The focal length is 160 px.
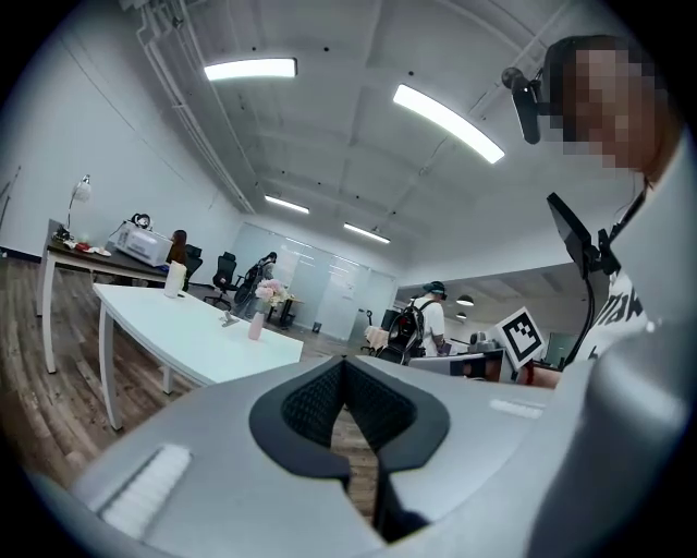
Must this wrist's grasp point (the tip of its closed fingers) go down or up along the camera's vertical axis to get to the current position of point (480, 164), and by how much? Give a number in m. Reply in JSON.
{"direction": "up", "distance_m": 1.951}

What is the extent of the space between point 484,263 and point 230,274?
529.9 cm

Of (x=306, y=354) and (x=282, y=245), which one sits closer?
(x=306, y=354)

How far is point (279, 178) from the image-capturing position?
3955mm

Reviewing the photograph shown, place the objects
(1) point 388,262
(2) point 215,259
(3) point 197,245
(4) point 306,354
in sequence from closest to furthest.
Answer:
(4) point 306,354 < (3) point 197,245 < (2) point 215,259 < (1) point 388,262

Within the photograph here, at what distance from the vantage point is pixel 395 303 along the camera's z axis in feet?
19.41

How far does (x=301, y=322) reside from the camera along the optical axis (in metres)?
4.65

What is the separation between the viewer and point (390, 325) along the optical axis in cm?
339.9

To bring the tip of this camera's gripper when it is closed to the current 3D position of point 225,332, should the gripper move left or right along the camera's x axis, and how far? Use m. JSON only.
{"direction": "left", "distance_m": 0.539}

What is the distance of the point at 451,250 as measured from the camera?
10.891ft

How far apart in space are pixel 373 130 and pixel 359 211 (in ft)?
7.22

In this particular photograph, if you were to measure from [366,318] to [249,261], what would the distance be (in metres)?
4.03

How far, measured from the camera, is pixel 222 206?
3705mm

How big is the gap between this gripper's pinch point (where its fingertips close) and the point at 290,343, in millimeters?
839

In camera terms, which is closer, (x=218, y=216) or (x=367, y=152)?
(x=367, y=152)

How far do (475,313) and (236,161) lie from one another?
8715 millimetres

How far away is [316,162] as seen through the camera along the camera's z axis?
10.968 ft

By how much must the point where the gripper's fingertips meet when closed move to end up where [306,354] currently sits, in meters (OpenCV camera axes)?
(-0.684, 1.315, 2.551)

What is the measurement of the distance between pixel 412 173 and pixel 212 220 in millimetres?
4895

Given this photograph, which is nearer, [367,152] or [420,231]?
[367,152]

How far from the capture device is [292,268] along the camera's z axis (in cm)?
484.0

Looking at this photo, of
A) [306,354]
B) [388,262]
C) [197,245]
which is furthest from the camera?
[388,262]

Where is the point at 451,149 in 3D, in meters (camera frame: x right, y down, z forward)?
(1.744, -2.084, 2.032)

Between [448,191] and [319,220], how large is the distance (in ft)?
12.38

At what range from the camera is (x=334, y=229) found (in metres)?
5.24

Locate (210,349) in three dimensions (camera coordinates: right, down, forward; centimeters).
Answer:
(-46.0, 25.0, 44.2)

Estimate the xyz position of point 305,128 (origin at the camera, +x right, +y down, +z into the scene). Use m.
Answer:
(-0.761, -2.828, 2.461)
